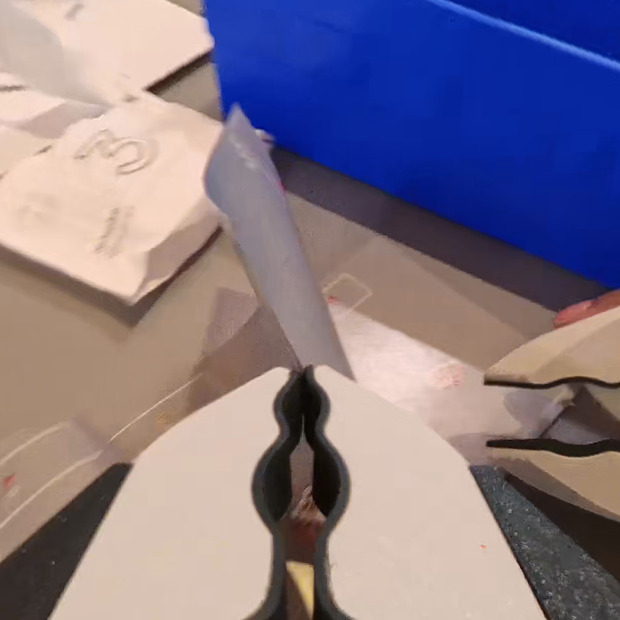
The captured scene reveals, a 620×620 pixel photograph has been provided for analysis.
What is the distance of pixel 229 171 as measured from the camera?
0.588 ft

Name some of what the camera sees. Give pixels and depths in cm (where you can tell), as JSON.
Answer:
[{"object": "blue bin", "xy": [469, 89], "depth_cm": 27.1}, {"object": "thin clear plastic bag", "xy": [271, 250]}]

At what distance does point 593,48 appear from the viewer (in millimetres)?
420

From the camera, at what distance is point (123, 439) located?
0.718 feet

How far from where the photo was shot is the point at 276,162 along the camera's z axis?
34.9 cm

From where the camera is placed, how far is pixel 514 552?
7.4cm

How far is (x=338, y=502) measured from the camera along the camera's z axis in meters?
0.08

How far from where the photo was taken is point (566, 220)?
291 mm

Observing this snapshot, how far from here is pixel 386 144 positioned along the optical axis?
1.031 ft
